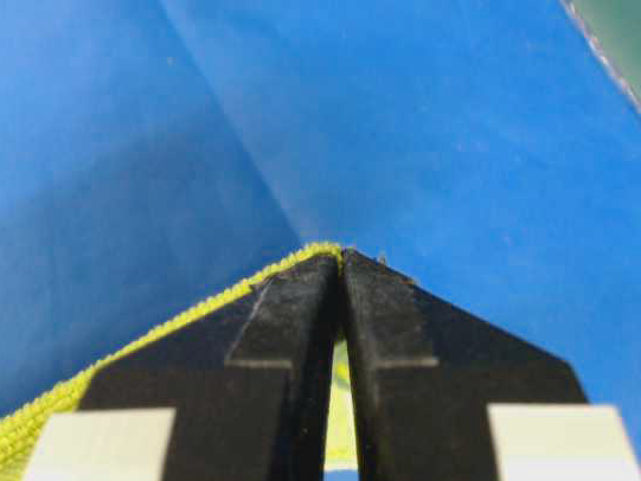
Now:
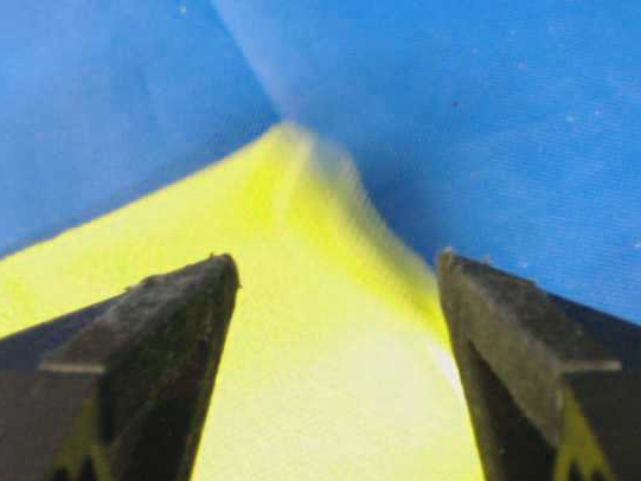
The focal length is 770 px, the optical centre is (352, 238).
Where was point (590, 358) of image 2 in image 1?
on the gripper
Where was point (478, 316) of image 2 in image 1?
on the gripper
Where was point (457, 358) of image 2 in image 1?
on the gripper
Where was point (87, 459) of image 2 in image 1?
on the gripper
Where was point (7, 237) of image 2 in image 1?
out of view
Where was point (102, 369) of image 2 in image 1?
on the gripper
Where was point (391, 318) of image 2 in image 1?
hidden
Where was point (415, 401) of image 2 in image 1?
hidden
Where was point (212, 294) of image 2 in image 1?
on the gripper
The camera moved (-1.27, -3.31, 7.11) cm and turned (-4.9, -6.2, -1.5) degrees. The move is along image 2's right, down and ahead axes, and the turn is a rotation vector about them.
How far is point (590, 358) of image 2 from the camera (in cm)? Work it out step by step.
Match in image 1: it moves with the camera, so can't triangulate
Depth: about 9.1 cm
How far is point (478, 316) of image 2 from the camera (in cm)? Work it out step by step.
Match in image 1: it moves with the camera, so can't triangulate
Depth: about 12.2 cm
